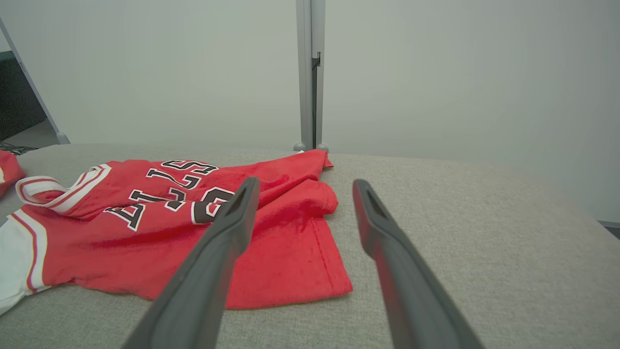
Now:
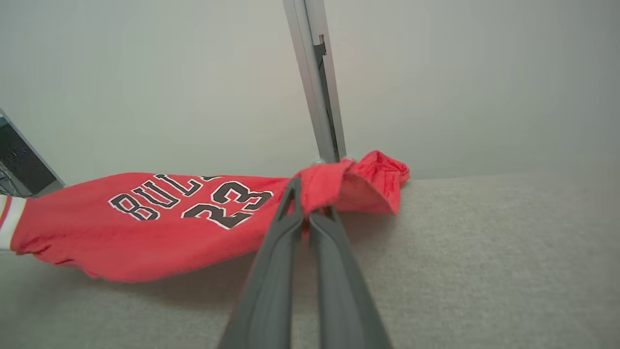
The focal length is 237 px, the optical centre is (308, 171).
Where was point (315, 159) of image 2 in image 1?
[297, 142]
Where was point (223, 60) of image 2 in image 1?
[242, 54]
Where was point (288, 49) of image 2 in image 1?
[293, 57]
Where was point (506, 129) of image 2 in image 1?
[433, 142]
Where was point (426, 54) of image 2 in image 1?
[386, 81]
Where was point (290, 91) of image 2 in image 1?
[288, 88]
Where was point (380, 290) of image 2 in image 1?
[334, 187]
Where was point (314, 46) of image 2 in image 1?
[312, 59]
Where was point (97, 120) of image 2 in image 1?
[114, 79]
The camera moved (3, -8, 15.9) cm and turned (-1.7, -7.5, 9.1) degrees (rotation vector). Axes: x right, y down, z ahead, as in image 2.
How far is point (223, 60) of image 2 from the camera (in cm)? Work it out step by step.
Match in image 1: (242, 54)
Lens distortion: small
Corrected for the turn = (242, 54) rotated by (1.7, 7.5, -9.1) degrees = (256, 58)
Disparity in x = 256 - 223 = 33 px
Pixels from centre = 256 - 308 = -52 px
Depth = (focal length * move right - pixels from centre * move ahead) / disparity = (237 * 3 - (-52) * 15.9) / 33 = (711 - (-826.8)) / 33 = 1537.8 / 33 = 46.6 cm
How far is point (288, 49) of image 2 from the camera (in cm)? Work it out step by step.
Match in image 1: (293, 57)
Lens distortion: small
Corrected for the turn = (293, 57) rotated by (1.7, 7.5, -9.1) degrees = (305, 50)
Disparity in x = 305 - 288 = 17 px
Pixels from centre = 305 - 308 = -3 px
Depth = (focal length * move right - pixels from centre * move ahead) / disparity = (237 * 3 - (-3) * 15.9) / 17 = (711 - (-47.7)) / 17 = 758.7 / 17 = 44.6 cm
